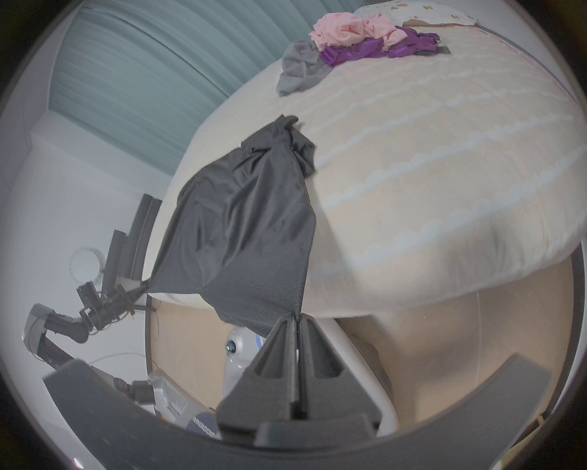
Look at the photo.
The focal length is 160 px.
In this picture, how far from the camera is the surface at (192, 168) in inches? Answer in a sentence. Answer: It's 24.6 inches away.
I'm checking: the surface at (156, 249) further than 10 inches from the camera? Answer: yes
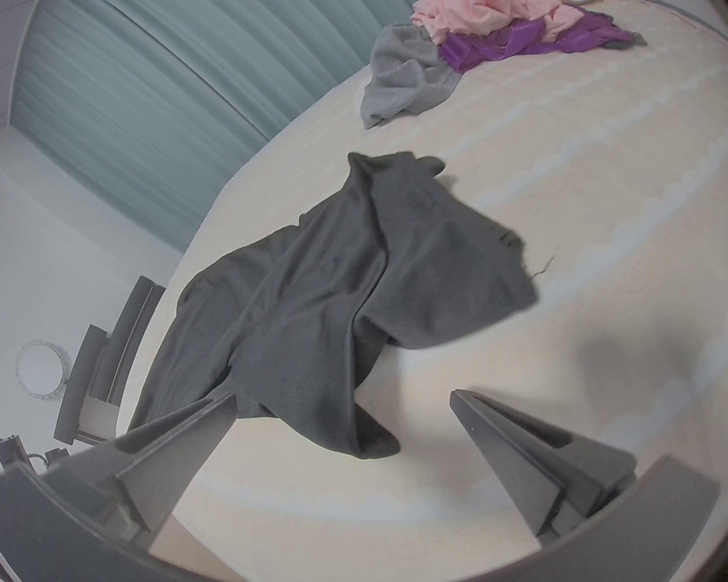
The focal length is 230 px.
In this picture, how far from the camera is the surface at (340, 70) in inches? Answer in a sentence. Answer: It's 39.4 inches away.
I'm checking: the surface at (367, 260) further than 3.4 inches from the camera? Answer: yes
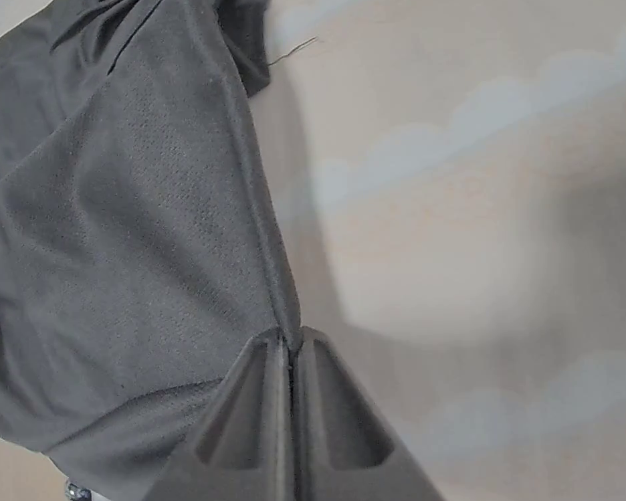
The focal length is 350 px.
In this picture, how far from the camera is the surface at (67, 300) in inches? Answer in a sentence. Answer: It's 5.4 inches away.
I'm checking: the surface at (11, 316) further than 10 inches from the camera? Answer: no
